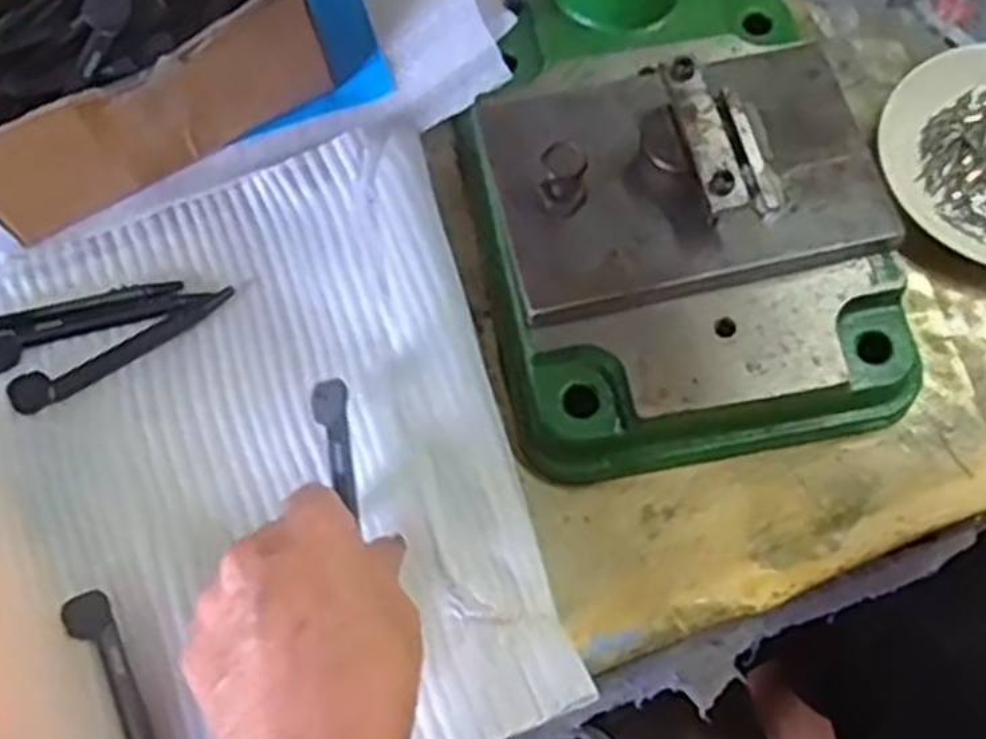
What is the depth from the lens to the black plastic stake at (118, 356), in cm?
43.6
